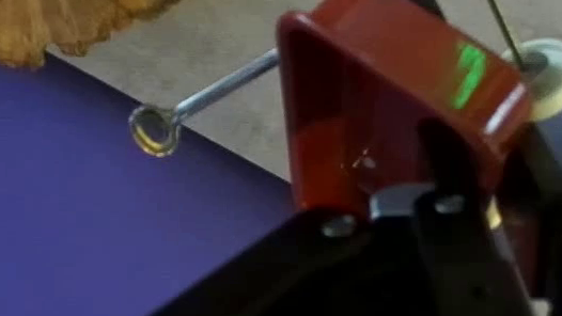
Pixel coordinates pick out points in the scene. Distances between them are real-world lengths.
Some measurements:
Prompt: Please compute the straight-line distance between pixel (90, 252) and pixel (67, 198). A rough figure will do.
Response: ~4 cm.

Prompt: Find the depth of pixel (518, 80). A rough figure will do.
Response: ~14 cm.

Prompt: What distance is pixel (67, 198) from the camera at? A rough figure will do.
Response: ~45 cm.

